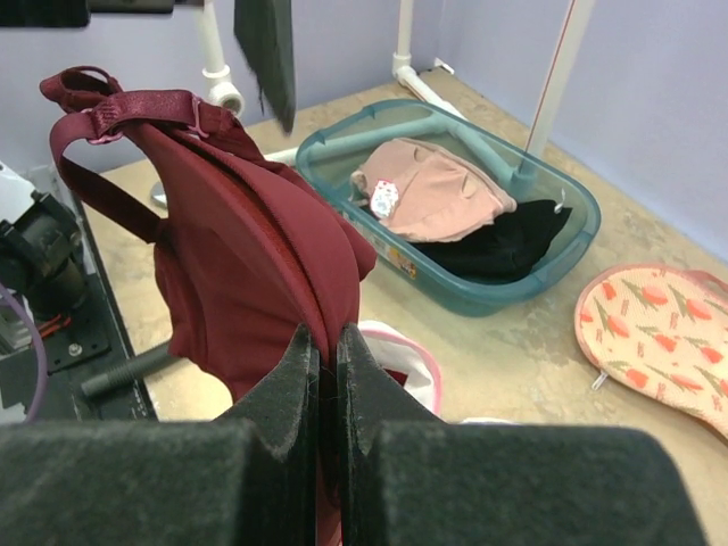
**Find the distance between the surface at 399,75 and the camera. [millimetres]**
about 929 millimetres

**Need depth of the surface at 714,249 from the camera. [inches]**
about 27.2 inches

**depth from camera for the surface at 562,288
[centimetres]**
about 62.5 centimetres

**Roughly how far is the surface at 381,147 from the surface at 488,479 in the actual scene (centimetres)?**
about 75.2 centimetres

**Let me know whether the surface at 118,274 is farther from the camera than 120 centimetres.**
no

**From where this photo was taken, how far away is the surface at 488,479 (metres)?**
about 0.032 metres

